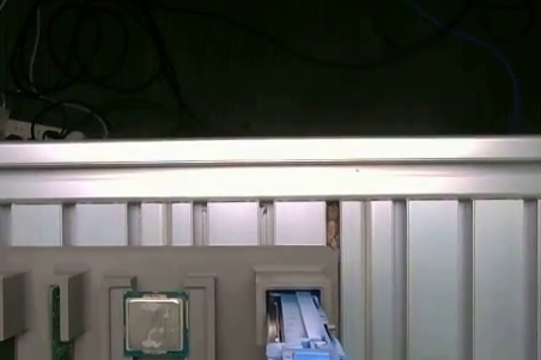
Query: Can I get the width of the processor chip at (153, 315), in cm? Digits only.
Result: 3.4
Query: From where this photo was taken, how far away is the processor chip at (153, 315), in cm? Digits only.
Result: 26.3
